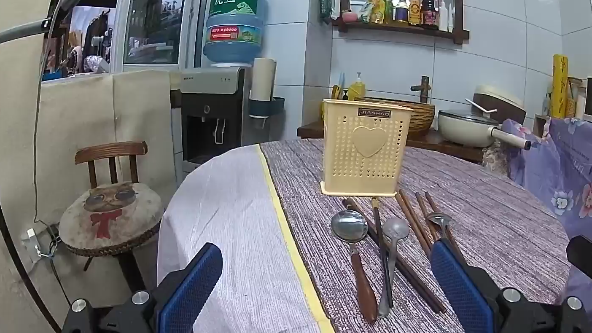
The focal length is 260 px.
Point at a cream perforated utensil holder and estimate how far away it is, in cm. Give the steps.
Position in the image: (366, 153)
Edges: (362, 195), (368, 103)
Apparent size = √((368 − 362)² + (195 − 103)²) = 92 px
True size ≈ 15.3 cm
Distance = focal length × true size ÷ apparent size = 260 × 15.3 ÷ 92 = 43.2 cm
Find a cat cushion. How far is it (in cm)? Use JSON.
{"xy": [111, 210], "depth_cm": 46.1}
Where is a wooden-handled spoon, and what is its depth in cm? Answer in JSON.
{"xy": [350, 227], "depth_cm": 30.3}
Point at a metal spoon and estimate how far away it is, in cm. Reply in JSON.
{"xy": [395, 229], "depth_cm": 31.0}
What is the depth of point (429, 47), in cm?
123.8
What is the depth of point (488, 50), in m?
1.14
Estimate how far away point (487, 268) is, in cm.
24.5
